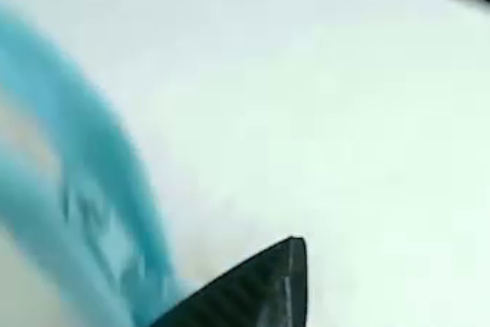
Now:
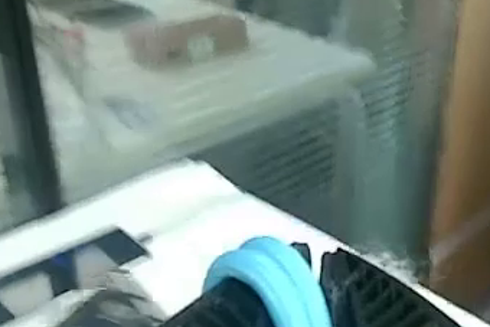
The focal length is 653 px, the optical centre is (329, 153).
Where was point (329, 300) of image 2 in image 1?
moved
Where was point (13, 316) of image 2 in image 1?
out of view
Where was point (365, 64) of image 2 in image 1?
out of view
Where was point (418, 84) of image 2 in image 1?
out of view
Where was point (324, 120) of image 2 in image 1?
out of view
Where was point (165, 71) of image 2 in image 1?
out of view
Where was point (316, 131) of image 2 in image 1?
out of view
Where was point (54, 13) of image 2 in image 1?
out of view
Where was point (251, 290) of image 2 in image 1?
moved
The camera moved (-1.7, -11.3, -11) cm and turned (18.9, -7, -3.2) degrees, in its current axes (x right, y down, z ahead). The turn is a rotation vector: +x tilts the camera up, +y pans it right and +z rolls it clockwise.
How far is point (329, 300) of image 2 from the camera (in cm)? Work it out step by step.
Match in image 1: it moved, so can't triangulate
Depth by eye ≈ 12.3 cm
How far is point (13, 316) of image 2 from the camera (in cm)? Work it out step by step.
Match in image 1: out of view, so can't triangulate
Depth by eye ≈ 59.2 cm
